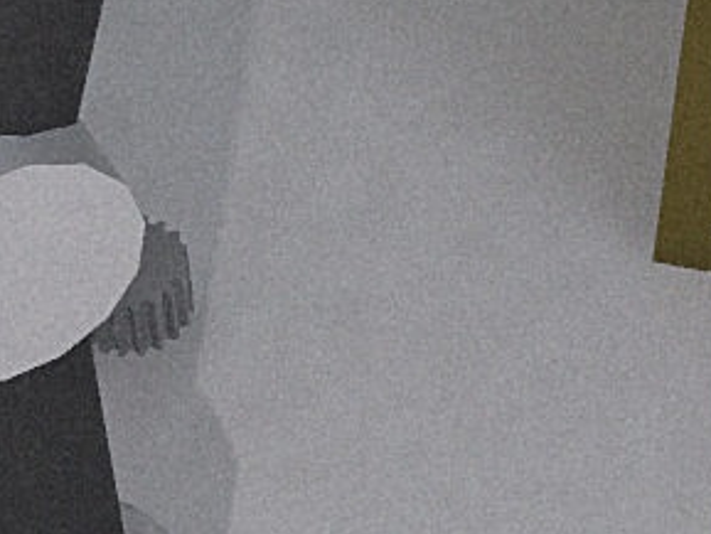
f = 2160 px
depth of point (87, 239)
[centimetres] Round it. 40 cm.
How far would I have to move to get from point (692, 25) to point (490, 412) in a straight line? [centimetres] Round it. 12 cm.
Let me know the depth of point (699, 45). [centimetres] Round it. 57 cm.
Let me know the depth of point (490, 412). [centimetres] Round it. 60 cm.
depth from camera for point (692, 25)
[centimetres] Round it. 57 cm.
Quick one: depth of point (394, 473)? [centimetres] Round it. 59 cm.
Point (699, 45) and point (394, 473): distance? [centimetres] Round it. 14 cm.
